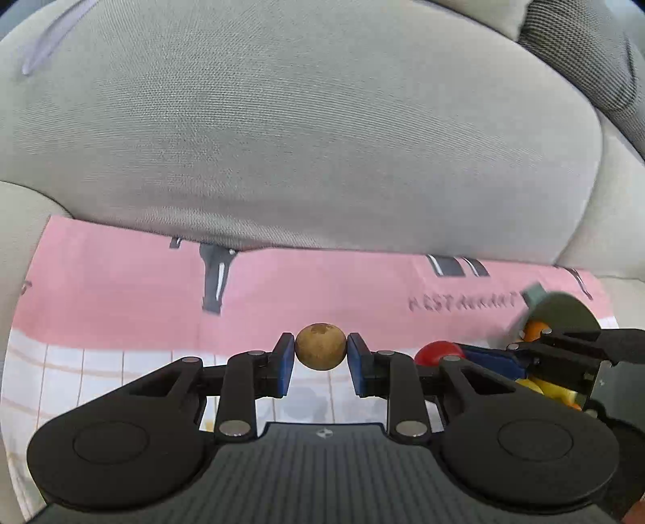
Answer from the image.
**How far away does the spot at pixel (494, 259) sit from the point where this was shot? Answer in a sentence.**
The depth of the spot at pixel (494, 259) is 371 millimetres.

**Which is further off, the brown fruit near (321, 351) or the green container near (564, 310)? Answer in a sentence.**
In terms of distance to the camera, between the brown fruit near (321, 351) and the green container near (564, 310) the larger belongs to the green container.

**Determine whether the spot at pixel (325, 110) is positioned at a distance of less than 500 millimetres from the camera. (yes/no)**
yes

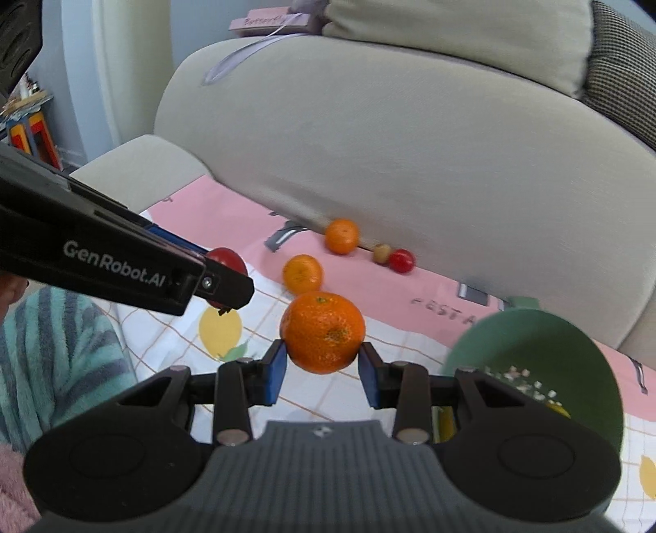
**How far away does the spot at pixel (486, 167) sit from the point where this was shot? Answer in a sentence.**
The depth of the spot at pixel (486, 167) is 312 millimetres.

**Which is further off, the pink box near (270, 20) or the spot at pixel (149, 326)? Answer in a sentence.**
In terms of distance to the camera, between the pink box near (270, 20) and the spot at pixel (149, 326) the larger belongs to the pink box near (270, 20).

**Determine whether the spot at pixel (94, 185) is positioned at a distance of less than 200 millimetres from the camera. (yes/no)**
no

